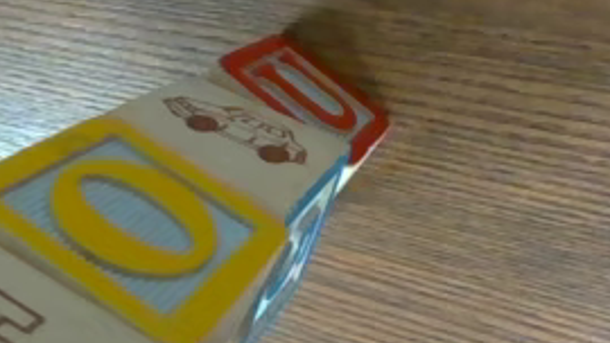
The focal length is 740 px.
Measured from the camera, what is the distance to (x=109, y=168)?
90mm

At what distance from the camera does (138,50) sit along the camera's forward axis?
0.536 feet

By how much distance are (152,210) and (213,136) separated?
22 mm

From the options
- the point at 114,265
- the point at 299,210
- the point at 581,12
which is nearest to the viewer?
the point at 114,265

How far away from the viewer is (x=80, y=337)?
6.9 centimetres

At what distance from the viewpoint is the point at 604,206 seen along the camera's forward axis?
0.465 feet

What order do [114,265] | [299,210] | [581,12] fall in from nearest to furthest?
[114,265] < [299,210] < [581,12]

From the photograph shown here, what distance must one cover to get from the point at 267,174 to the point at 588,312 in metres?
0.08

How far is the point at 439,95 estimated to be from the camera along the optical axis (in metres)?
0.14

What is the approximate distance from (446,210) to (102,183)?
8.4 cm

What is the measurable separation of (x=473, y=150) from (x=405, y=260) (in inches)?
1.13

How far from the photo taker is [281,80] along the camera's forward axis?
0.13 m

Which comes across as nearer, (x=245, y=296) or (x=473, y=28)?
(x=245, y=296)

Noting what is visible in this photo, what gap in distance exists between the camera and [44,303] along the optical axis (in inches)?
2.74

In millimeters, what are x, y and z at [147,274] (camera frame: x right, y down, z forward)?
(-17, 11, 79)

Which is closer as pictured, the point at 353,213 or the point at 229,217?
the point at 229,217

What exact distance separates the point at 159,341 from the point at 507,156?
91 mm

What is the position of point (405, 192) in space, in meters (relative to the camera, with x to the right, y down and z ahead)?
(0.020, 0.004, 0.154)

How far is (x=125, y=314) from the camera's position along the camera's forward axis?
0.240 ft

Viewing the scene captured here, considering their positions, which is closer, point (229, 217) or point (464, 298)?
point (229, 217)

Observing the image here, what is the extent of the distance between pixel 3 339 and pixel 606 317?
4.74 inches

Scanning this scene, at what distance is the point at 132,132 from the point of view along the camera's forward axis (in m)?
0.10

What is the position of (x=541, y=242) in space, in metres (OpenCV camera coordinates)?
(0.045, 0.014, 0.148)
